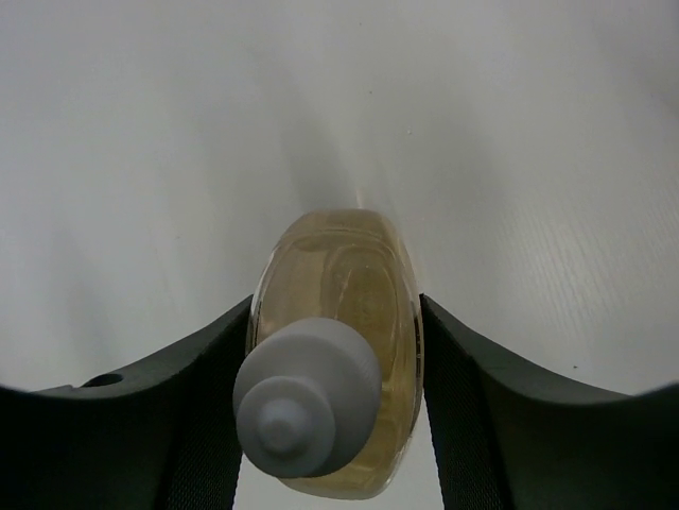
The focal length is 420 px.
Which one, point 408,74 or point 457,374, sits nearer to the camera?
point 457,374

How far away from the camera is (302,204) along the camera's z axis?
27.2 centimetres

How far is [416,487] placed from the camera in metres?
0.26

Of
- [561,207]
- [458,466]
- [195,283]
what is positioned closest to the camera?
[458,466]

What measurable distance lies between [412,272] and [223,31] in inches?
8.21

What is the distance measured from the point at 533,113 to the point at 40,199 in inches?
13.83

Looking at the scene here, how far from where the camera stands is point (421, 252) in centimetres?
25.7

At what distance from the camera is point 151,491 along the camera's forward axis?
0.07 m

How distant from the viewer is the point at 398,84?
260 mm

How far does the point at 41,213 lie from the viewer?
1.019 feet

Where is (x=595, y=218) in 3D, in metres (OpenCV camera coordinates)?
(0.146, -0.023, 0.239)

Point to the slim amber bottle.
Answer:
[341,307]

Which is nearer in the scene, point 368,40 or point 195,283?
point 368,40

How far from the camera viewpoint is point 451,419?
11.0 centimetres

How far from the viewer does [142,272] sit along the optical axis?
29.4 cm

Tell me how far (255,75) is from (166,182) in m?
0.10

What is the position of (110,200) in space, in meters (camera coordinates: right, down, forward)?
(-0.170, -0.042, 0.299)

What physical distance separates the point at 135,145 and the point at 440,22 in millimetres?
223
